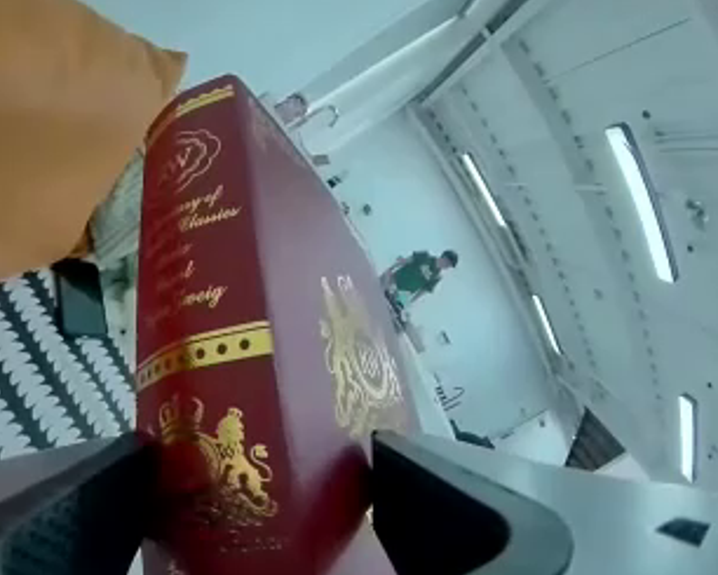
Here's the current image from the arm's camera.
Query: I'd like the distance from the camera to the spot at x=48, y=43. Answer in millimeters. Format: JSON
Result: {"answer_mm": 175}
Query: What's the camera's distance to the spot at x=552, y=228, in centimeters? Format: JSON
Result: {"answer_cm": 429.6}
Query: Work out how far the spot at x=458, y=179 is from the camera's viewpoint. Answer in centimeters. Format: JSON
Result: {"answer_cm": 465.5}
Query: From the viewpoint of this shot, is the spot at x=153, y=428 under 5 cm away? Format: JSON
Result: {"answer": false}
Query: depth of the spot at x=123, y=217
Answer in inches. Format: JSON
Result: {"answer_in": 18.9}
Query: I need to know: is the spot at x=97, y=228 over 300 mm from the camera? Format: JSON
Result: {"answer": true}
